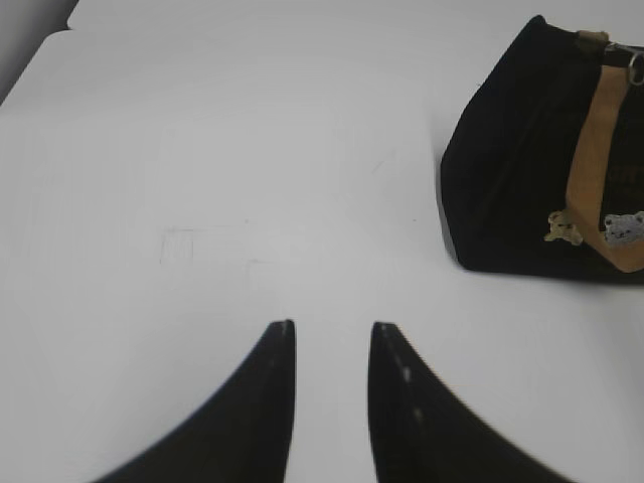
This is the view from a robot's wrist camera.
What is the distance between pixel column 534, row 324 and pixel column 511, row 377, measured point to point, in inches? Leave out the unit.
2.0
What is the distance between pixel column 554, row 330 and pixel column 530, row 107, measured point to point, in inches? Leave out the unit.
6.6
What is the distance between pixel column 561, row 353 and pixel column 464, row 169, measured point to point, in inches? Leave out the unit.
6.1
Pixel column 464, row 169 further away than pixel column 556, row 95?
Yes
